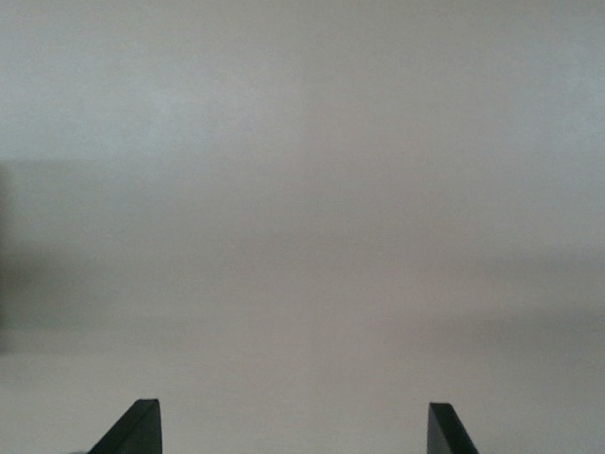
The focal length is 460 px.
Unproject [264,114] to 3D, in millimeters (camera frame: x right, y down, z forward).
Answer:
(-42, -128, 531)

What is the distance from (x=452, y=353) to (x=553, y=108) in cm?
30.5

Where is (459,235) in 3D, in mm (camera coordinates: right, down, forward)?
(184, 10, 521)

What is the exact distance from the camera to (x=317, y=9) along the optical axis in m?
0.51

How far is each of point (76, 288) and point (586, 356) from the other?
2.102ft

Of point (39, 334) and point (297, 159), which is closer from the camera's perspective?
point (297, 159)

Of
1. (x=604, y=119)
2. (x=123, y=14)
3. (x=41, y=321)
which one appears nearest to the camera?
(x=604, y=119)

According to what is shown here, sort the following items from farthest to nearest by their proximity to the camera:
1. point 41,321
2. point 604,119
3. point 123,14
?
point 41,321 > point 123,14 > point 604,119

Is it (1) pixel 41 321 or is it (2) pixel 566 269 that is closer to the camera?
(2) pixel 566 269

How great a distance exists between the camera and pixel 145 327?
588 mm

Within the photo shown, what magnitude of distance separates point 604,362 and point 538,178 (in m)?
0.24

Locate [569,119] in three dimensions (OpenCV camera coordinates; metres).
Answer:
(0.295, -0.119, 0.489)

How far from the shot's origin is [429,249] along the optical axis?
528 mm

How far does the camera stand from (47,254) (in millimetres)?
591

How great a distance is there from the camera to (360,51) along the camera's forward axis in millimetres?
508

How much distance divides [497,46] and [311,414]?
49.0 cm

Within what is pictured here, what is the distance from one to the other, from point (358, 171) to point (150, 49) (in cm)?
27.5

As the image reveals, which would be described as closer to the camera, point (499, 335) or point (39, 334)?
point (499, 335)

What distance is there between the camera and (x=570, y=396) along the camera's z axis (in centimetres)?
53.1

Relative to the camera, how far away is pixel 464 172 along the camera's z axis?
511 millimetres

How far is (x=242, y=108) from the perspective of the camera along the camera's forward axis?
1.750 feet

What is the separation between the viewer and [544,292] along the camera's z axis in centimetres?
51.7

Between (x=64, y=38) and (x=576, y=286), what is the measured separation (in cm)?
66.4
